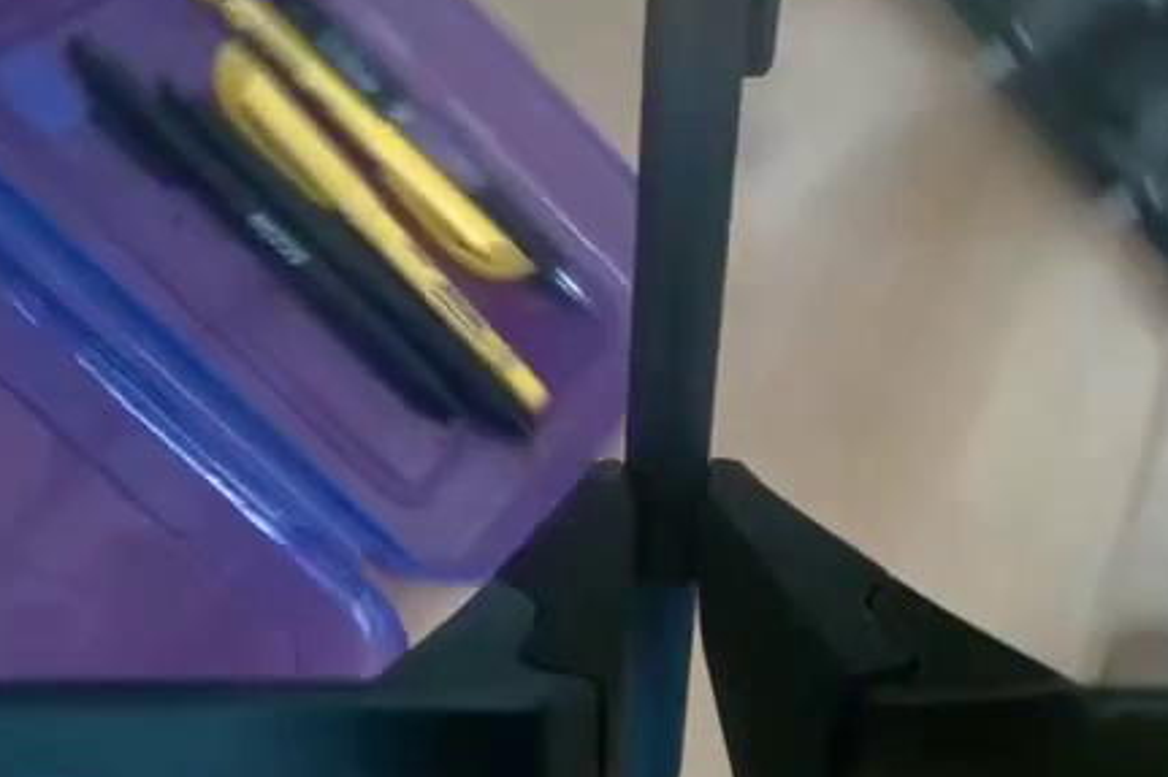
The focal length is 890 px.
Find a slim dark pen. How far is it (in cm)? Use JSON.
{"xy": [158, 142], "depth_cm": 22.6}
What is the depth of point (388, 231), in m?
0.24
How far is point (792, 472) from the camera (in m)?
0.31
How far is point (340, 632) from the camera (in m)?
0.21
